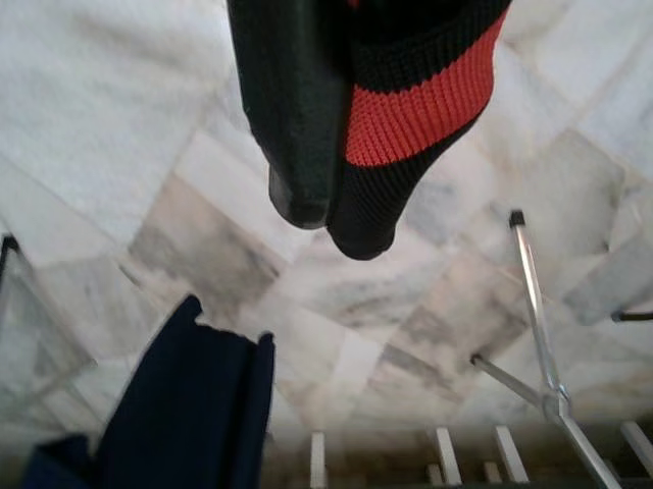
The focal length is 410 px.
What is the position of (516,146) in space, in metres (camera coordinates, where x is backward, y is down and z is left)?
(-0.741, -0.187, -0.340)

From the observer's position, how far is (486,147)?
0.742m

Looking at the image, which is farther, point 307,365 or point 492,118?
point 307,365

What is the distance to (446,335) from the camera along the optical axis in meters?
1.020

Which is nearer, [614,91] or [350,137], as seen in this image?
[350,137]

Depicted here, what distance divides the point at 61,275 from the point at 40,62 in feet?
1.487

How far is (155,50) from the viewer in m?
0.650

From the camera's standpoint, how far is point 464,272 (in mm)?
903

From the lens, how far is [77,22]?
2.072 ft

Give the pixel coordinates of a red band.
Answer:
(413, 112)

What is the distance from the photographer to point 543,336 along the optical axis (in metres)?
0.743

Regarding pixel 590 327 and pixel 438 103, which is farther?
pixel 590 327

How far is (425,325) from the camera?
3.273ft

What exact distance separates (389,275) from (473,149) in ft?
1.037

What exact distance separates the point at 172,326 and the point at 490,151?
66.9cm

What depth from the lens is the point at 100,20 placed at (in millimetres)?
630

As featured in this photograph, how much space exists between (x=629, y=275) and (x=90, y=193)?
1.145 metres

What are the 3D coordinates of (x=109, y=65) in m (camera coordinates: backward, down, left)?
(-0.664, -0.297, 0.351)
